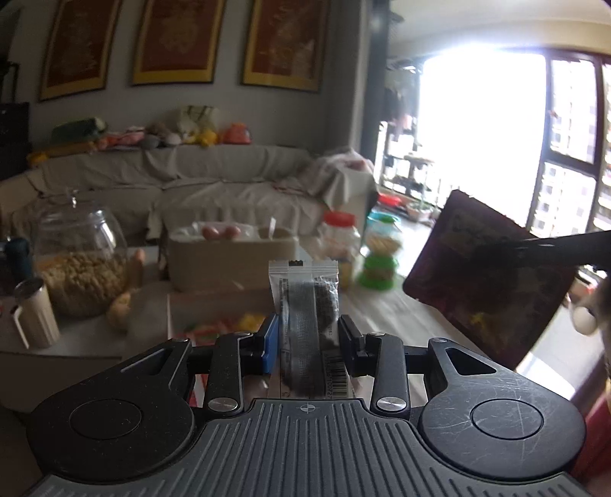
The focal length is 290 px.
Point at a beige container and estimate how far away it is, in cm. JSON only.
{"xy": [219, 264], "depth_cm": 47.8}
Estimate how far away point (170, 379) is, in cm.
6.8
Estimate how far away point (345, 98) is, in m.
2.00
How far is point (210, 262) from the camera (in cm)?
47.2
